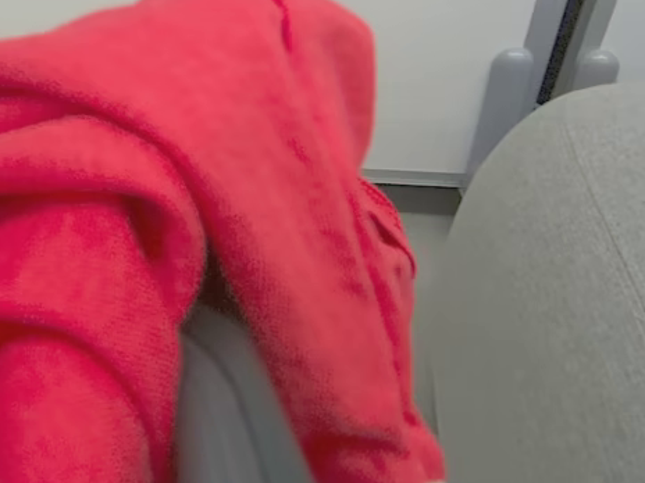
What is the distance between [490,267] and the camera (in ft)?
1.52

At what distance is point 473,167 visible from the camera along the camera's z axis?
84.3 centimetres

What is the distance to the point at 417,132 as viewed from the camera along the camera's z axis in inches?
31.84

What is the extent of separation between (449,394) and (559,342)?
156 mm

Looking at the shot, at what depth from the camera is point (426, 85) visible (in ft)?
2.52

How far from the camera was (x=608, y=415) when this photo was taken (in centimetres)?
32.2

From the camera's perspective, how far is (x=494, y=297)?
0.45 m

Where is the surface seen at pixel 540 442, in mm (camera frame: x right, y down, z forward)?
(98, 92, 357)

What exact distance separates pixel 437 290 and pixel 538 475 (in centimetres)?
23.6

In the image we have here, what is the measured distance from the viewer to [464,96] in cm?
78.1

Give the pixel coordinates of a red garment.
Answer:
(15, 331)

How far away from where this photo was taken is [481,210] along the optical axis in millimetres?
508

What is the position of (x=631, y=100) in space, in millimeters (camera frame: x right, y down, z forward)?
(187, -89, 467)
